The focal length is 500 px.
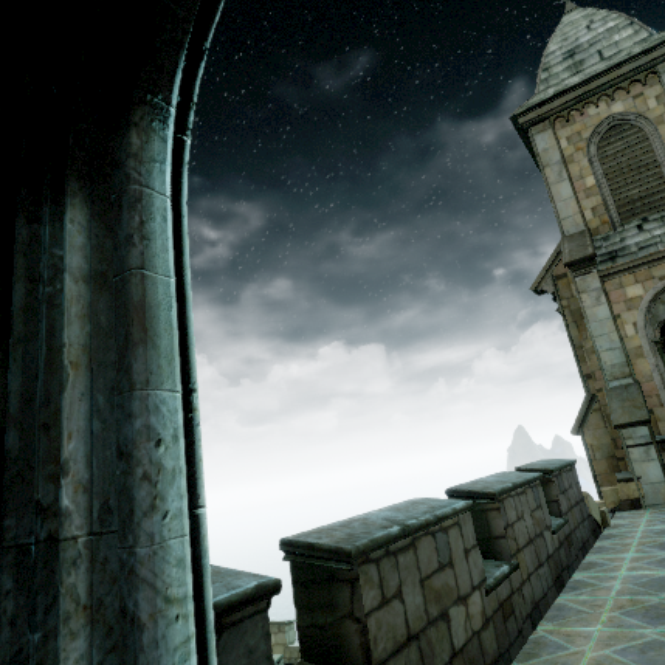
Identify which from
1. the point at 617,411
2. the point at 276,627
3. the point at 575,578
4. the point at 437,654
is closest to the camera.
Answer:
the point at 437,654

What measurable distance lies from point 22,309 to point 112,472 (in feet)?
1.70

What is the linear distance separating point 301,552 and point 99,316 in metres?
2.90

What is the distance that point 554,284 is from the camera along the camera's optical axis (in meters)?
15.9

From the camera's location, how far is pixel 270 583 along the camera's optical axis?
9.42 ft

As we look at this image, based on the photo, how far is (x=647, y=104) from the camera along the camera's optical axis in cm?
1490

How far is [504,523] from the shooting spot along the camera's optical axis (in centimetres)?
613

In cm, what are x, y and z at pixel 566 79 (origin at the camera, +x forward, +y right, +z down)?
(1689, 838, -905)

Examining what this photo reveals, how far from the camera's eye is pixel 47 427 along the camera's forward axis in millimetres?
1342

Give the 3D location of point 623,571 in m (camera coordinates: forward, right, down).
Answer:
(7.60, 4.56, 3.70)

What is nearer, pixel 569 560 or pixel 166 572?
pixel 166 572

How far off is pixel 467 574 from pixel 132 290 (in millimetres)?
4684

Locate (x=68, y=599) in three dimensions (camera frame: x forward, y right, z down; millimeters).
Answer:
(1193, -595, 603)

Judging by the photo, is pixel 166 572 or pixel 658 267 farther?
pixel 658 267

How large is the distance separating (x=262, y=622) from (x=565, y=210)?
16.5 meters

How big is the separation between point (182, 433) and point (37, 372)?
0.41 meters

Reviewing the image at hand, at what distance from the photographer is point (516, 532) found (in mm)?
6389

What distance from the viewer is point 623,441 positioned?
1304cm

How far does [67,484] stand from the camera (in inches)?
49.6

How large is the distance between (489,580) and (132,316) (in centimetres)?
526

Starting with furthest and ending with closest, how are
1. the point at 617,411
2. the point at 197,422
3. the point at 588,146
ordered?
the point at 588,146
the point at 617,411
the point at 197,422

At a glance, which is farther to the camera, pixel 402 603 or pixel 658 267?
pixel 658 267

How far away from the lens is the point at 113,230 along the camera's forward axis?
5.13 ft
